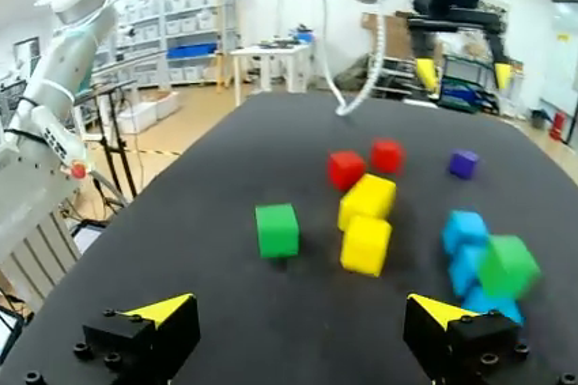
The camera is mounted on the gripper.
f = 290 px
check: width of the green cube at pixel x=278, y=221 < 6 cm? True or false?
true

In terms of distance to the camera, which is greater: the red cube at pixel x=347, y=166 or the green cube at pixel x=278, y=221?
the red cube

